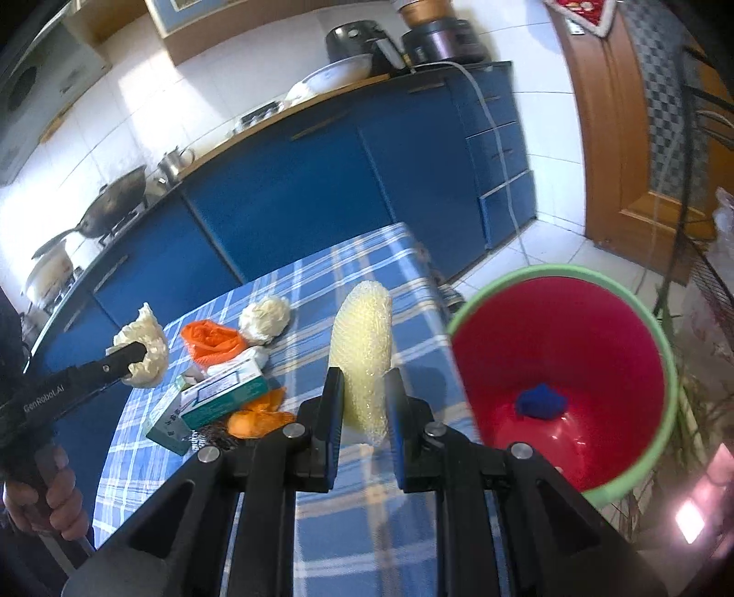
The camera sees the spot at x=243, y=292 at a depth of 471 millimetres.
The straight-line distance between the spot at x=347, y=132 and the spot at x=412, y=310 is 593 millimetres.
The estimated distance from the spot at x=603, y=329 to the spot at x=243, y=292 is 544 millimetres.
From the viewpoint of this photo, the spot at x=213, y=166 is 531 millimetres away.
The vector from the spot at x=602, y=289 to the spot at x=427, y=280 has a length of 200 millimetres.
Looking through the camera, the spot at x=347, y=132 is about 641 millimetres away.
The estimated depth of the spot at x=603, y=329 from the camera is 233 millimetres.
